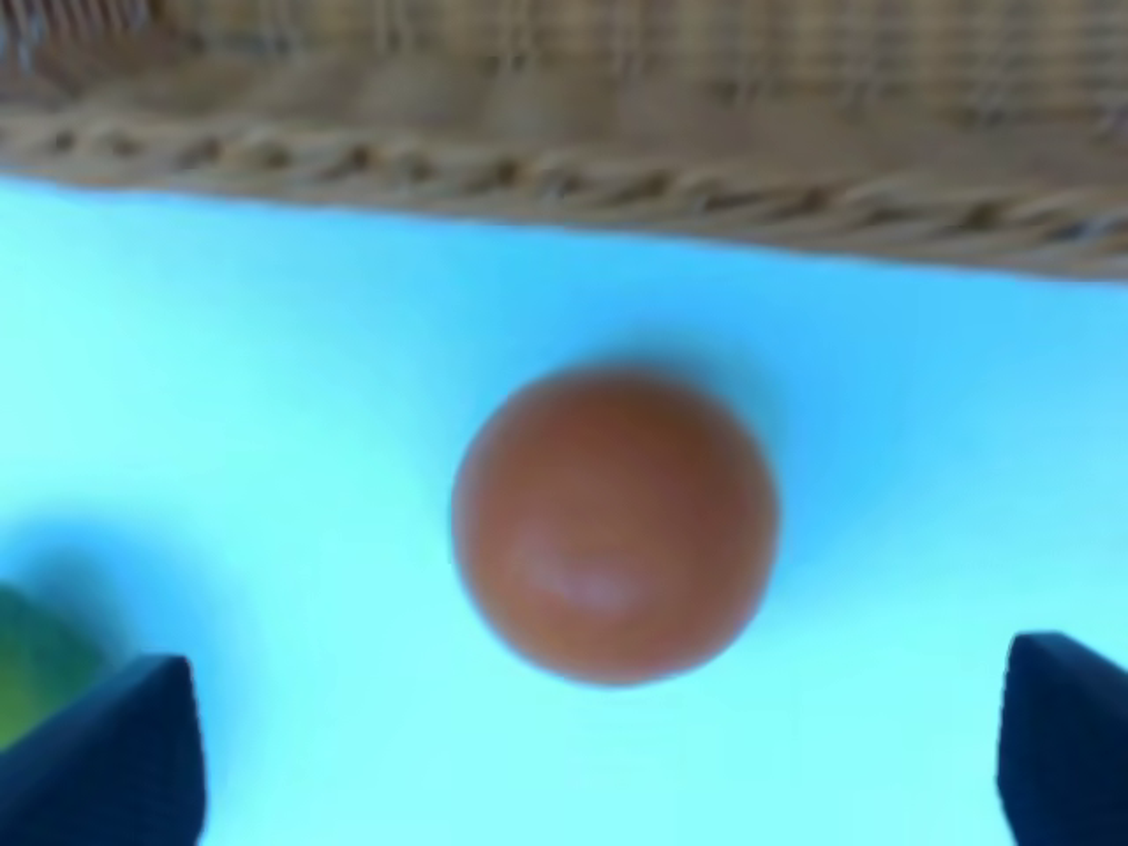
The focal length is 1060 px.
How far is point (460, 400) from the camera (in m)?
0.24
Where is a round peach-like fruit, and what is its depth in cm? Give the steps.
Pixel: (615, 522)
Edges: (453, 526), (776, 526)
Size in pixels = 776 - 453 = 323 px
Real size ≈ 6.4 cm
Depth = focal length · real size / size in pixels = 1060 · 6.4 / 323 = 21.0 cm
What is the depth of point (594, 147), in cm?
17.3
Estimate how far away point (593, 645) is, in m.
0.20
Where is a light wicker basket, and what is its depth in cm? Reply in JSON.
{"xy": [564, 168], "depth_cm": 17.0}
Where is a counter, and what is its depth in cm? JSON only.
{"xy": [267, 390], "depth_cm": 24.4}
